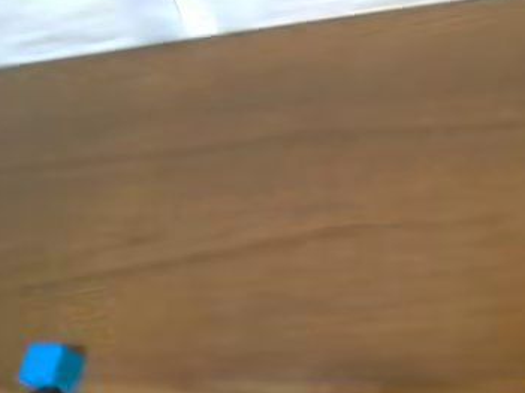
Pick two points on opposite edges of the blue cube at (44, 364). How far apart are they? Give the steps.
Real span ~ 3.7 cm
Edge pixels: (24, 359), (80, 373)
Span in the image = sqrt((80 - 24)**2 + (373 - 359)**2) = 58 px
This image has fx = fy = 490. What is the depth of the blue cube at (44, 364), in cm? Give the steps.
Depth = focal length * real span / span in the image = 490 * 3.7 / 58 = 31.3 cm
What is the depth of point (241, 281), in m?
0.358
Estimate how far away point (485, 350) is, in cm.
29.8
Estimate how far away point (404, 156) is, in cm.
38.9
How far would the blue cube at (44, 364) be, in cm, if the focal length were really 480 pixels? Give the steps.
Depth = focal length * real span / span in the image = 480 * 3.7 / 58 = 30.6 cm
